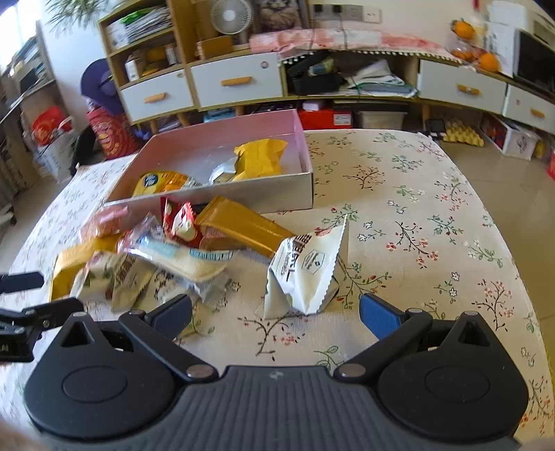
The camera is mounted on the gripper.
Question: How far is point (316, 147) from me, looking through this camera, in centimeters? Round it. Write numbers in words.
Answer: thirty-six centimetres

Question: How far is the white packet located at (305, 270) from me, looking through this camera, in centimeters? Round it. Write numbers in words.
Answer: sixteen centimetres

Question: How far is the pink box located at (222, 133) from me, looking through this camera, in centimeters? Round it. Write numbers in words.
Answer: forty centimetres

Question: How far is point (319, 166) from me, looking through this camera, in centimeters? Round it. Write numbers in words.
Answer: thirty-three centimetres

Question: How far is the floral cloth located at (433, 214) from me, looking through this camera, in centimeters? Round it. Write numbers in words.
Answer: twenty-four centimetres

